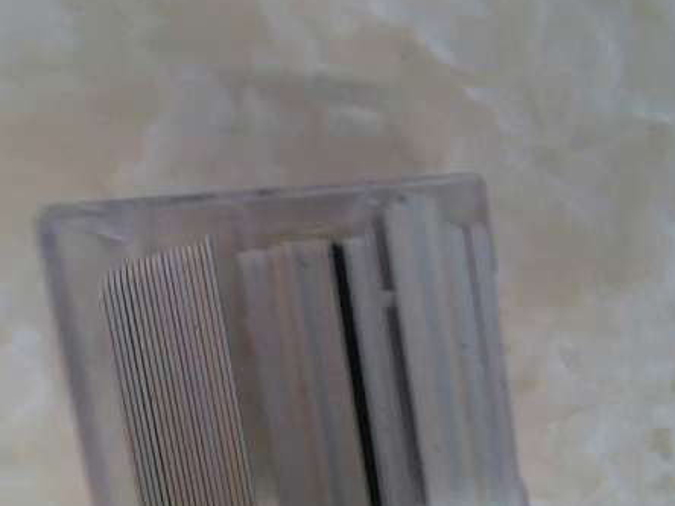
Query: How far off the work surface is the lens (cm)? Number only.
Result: 16.7
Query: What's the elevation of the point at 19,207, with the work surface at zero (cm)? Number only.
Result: 0.0
